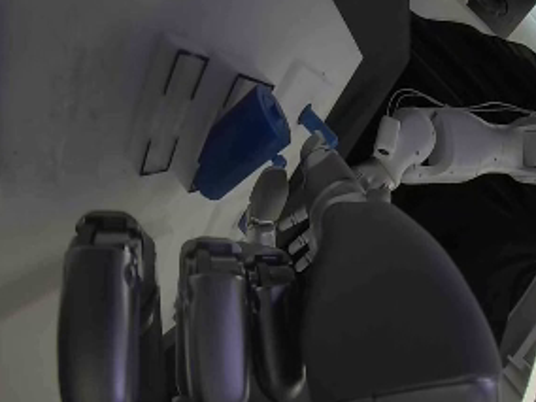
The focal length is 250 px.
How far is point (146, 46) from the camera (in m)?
0.084
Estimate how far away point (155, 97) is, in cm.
9.8
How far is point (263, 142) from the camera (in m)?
0.132
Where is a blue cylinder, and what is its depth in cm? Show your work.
Pixel: (251, 133)
Edge pixels: (218, 123), (259, 167)
Span in the image = √((259 − 218)² + (167 − 123)²) = 60 px
True span ≈ 3.0 cm
Distance = focal length × true span / span in the image = 250 × 3.0 / 60 = 12.5 cm
